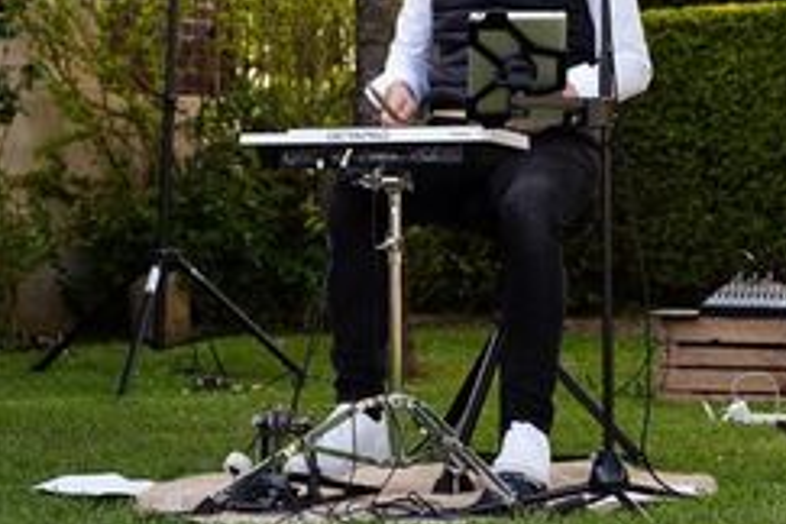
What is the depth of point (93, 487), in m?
5.625
